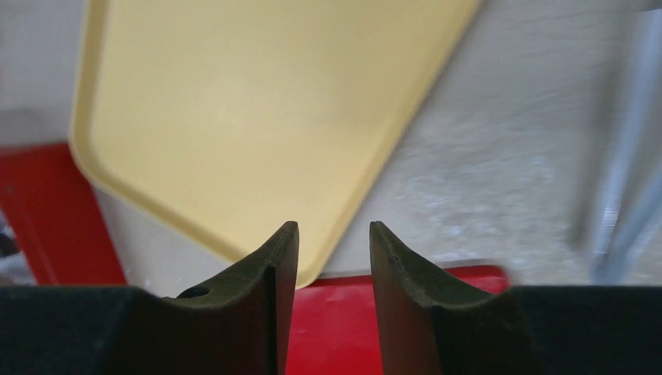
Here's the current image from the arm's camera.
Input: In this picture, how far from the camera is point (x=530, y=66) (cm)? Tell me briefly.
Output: Roughly 18.4 cm.
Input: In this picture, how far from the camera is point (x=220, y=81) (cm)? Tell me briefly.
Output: Roughly 22.7 cm.
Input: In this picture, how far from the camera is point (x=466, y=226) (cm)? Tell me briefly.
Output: Roughly 22.3 cm.
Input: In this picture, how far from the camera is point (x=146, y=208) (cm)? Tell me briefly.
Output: Roughly 27.4 cm.
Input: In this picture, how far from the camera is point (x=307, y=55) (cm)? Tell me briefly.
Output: Roughly 20.8 cm.
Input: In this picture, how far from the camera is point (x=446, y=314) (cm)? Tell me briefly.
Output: Roughly 4.6 cm.
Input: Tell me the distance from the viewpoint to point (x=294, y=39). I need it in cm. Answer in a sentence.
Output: It's roughly 20.6 cm from the lens.
